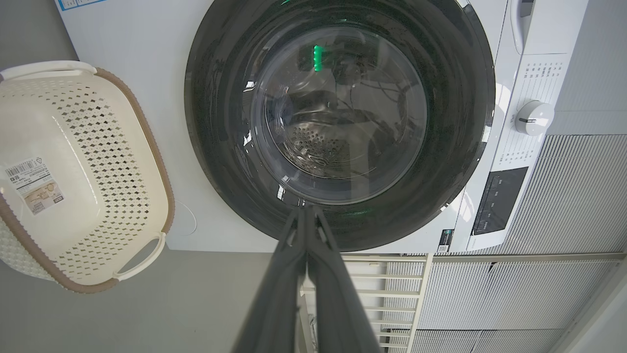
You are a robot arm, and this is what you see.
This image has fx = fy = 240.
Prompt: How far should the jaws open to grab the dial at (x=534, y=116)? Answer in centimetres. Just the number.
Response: 5.0

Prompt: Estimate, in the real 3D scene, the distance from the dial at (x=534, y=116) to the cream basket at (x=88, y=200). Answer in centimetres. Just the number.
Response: 72.6

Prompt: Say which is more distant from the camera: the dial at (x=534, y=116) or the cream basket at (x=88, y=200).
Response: cream basket

